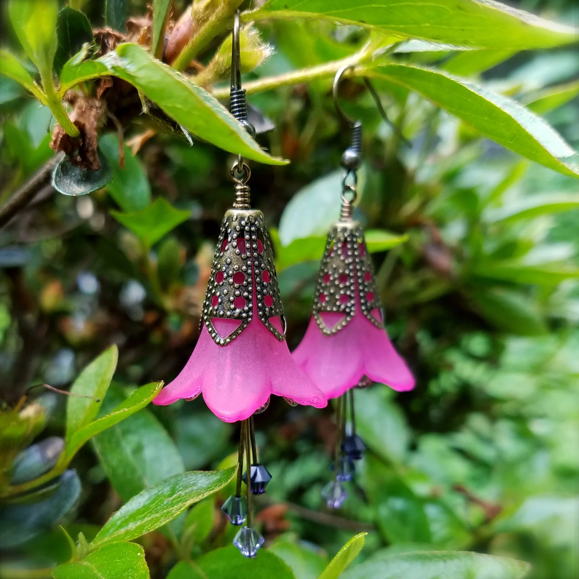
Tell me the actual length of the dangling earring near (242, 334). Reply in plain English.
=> It's about 64 mm long.
